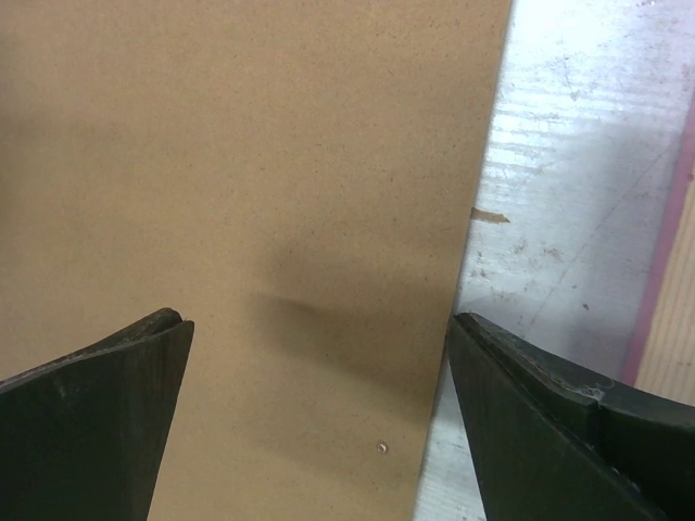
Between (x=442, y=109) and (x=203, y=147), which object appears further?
(x=203, y=147)

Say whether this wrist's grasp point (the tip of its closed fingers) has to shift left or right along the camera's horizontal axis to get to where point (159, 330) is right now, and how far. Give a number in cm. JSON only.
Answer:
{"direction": "left", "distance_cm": 4.0}

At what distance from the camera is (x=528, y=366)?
0.318 ft

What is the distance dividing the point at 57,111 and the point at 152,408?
0.170m

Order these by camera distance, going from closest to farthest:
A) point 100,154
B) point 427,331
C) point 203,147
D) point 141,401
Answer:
point 141,401 < point 427,331 < point 203,147 < point 100,154

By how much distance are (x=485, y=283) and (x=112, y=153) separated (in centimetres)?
16.6

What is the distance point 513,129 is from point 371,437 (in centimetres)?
11.4

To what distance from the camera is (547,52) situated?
13.0 cm

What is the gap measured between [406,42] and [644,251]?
0.294 feet

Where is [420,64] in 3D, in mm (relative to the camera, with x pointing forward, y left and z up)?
(144, -22, 59)

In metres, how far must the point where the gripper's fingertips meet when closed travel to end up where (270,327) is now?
0.038

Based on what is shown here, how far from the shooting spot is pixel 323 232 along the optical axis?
166mm

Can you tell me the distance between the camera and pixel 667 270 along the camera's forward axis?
0.411 feet

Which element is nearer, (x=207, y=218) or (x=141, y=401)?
(x=141, y=401)

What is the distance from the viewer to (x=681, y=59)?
0.119 m

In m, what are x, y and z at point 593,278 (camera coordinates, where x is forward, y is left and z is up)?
(0.134, -0.068, -0.005)

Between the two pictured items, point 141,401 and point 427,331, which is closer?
point 141,401

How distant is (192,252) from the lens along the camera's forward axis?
192mm

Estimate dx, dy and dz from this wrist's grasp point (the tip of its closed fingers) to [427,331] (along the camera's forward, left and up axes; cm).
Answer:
(0.7, -3.6, -0.5)

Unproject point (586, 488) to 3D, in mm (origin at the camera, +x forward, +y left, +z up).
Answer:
(73, -36, -35)

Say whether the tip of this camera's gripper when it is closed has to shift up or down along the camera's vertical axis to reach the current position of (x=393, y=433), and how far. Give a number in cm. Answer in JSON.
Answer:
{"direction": "down", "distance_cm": 4.3}

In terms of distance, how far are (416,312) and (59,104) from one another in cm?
19.0

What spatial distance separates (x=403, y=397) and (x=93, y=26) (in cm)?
19.9

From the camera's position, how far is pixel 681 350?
0.127m

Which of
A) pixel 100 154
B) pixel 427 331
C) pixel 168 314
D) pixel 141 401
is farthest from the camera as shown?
pixel 100 154

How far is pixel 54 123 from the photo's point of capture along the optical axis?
0.216m

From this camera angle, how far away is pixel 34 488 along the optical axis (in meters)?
0.069
